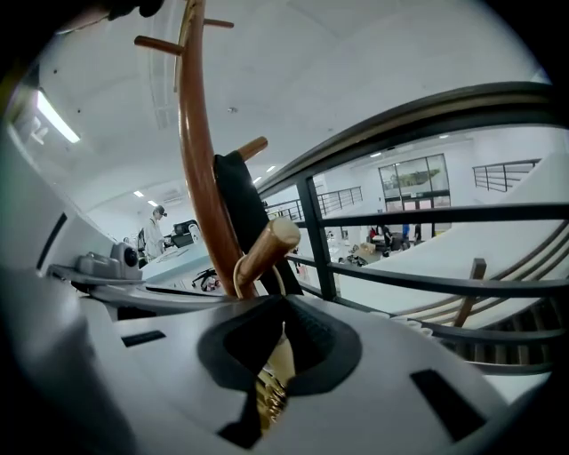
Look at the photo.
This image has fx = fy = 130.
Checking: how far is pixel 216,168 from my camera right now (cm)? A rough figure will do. Around 11 centimeters.
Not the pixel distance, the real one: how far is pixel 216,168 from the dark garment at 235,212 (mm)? approx 46 millimeters
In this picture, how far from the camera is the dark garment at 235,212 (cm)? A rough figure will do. Depth: 12 centimeters.
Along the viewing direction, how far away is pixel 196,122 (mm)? It's about 94 millimeters away.
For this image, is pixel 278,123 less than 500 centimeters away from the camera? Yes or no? yes
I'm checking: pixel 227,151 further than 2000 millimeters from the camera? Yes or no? yes
